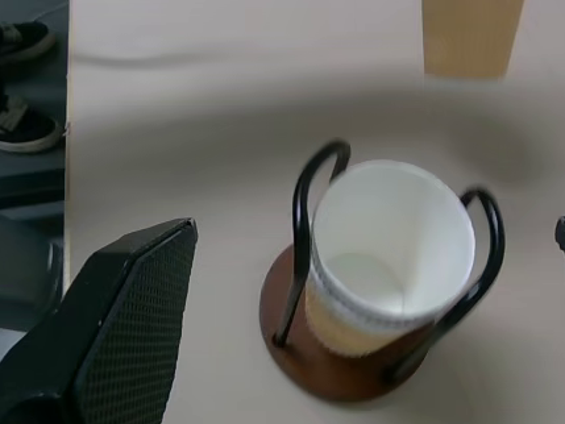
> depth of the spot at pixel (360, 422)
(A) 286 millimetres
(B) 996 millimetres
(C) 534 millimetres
A
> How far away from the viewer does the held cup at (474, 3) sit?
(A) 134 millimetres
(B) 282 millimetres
B
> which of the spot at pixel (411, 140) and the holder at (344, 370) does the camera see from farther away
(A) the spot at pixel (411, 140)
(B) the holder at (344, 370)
A
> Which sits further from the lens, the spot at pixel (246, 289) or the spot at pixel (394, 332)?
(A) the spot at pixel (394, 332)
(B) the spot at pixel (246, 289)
B
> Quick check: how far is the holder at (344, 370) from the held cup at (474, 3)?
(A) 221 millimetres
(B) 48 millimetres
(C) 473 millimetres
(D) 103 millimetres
A
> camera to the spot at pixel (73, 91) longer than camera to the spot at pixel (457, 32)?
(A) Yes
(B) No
A
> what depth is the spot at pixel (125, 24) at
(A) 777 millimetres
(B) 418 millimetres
B
